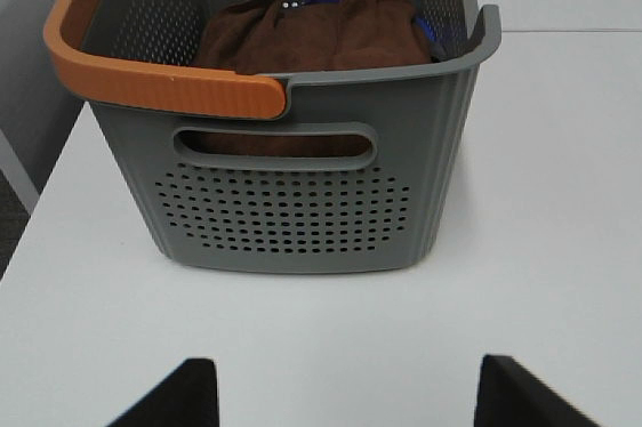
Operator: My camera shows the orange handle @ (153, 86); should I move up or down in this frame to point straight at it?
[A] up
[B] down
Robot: A
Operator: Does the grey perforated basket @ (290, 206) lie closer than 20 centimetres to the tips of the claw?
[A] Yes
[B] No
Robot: B
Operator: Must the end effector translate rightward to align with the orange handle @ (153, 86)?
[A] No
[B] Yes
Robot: A
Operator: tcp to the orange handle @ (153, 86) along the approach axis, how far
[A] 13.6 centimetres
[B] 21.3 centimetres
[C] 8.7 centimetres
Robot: B
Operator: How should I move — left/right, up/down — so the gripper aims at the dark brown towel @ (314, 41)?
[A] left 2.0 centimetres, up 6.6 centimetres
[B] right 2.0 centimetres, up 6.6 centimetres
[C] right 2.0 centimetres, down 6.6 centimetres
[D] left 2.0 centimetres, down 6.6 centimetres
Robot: A
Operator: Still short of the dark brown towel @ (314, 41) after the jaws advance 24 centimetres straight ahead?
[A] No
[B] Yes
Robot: B
